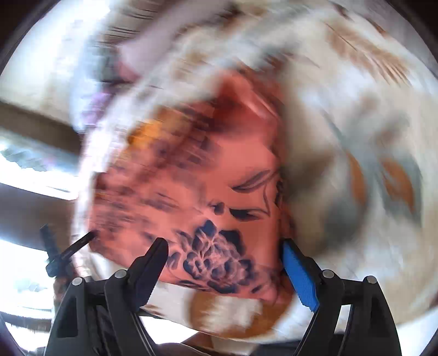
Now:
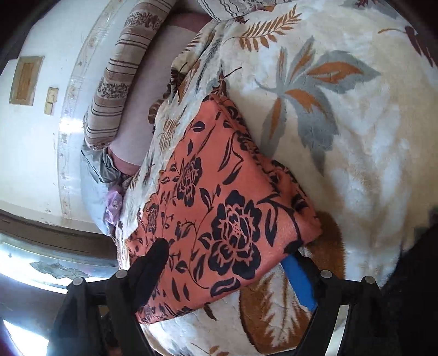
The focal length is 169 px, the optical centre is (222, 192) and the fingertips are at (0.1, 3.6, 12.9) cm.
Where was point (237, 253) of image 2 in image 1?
[210, 276]
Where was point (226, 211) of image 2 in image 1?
[215, 236]
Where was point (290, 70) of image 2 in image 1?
[369, 133]
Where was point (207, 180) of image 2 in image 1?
[213, 182]
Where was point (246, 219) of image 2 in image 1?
[237, 266]
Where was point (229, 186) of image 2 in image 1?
[235, 222]
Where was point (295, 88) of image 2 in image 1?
[358, 159]
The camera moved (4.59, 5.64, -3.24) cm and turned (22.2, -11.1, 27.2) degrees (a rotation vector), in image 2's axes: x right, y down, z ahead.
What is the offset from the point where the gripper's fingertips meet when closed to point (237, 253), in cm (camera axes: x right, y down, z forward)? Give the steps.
In image 1: (210, 276)
Lens distortion: small
Corrected for the turn = (210, 276) rotated by (-22.2, 11.1, -27.2) degrees = (319, 371)
Disparity in y = 371 - 253 = 118 px
Pixels from centre = 371 - 192 = 179 px
Depth = (focal length * move down - pixels from centre * move ahead) / disparity = (169 * 5.64 - 179 * (-3.24)) / 118 = (953.16 - (-579.96)) / 118 = 1533.12 / 118 = 13.0 cm
Right of the camera: about 1.2 cm
Down from the camera: about 4.9 cm
From the fingertips = (right, down, depth) - fingertips = (1.2, 4.9, 13.0) - (0.1, 3.6, 12.9) = (1.1, 1.3, 0.1) cm
Between the fingers? maybe
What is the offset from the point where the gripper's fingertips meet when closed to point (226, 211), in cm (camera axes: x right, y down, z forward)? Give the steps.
In image 1: (215, 236)
Lens distortion: small
Corrected for the turn = (215, 236) rotated by (-22.2, 11.1, -27.2) degrees = (293, 307)
Disparity in y = 307 - 211 = 96 px
Pixels from centre = 307 - 192 = 115 px
Depth = (focal length * move down - pixels from centre * move ahead) / disparity = (169 * 5.64 - 115 * (-3.24)) / 96 = (953.16 - (-372.6)) / 96 = 1325.76 / 96 = 13.8 cm
Right of the camera = (x - centre x) * depth / focal length = (226 - 222) * 13.8 / 169 = 0.3 cm
Down from the camera = (y - centre y) * depth / focal length = (211 - 192) * 13.8 / 169 = 1.6 cm
From the fingertips = (right, down, depth) - fingertips = (0.3, 1.6, 13.8) - (0.1, 3.6, 12.9) = (0.2, -2.0, 0.9) cm
Between the fingers? maybe
